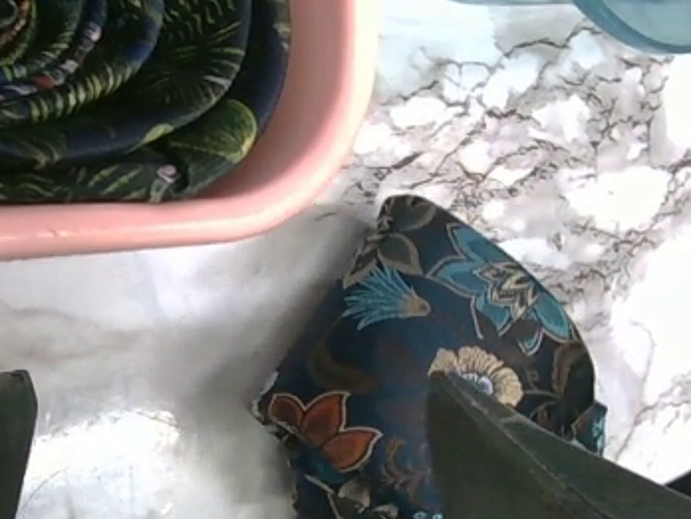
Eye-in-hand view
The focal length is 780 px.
Operator: The spot at 505,112 is how far from the teal bin at 652,2? In mm, please. Leave out the unit.
Robot: 93
Operator: From the camera, how far is the spot at 465,394? In mm, please. Leave out the unit.
Robot: 131
Operator: Who is nearer to the camera, the spot at 66,215 or the teal bin at 652,2?
Robot: spot at 66,215
Operator: Report the depth value at the spot at 62,215. In mm, please. Leave out the unit.
Robot: 82
